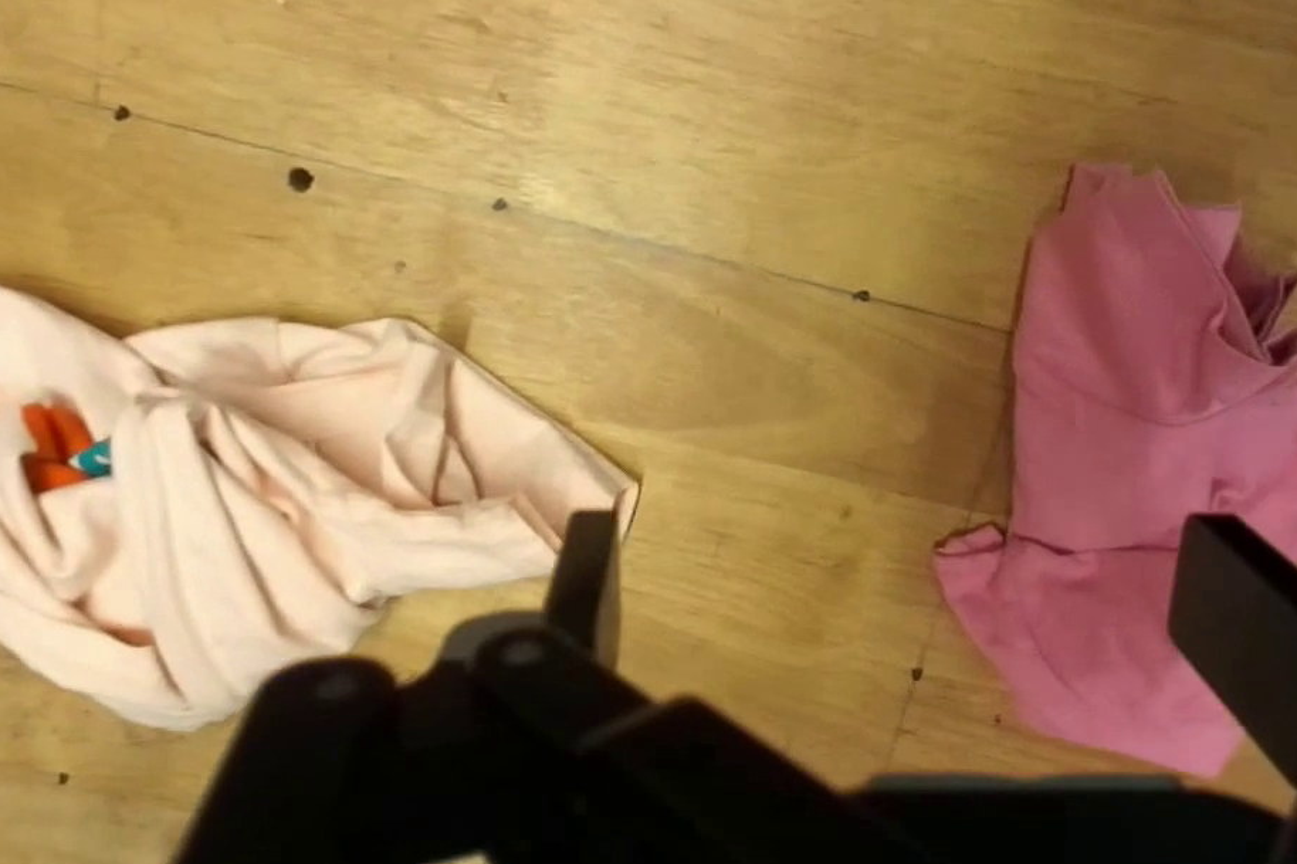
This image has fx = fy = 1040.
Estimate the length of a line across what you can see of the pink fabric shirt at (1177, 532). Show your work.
Real size ≈ 20.1 cm
Endpoints: (1111, 749), (1259, 268)
Size in pixels = √((1259 - 1111)² + (749 - 268)²) = 503 px
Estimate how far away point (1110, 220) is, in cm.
34.6
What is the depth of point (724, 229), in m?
0.401
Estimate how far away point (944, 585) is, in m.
0.432
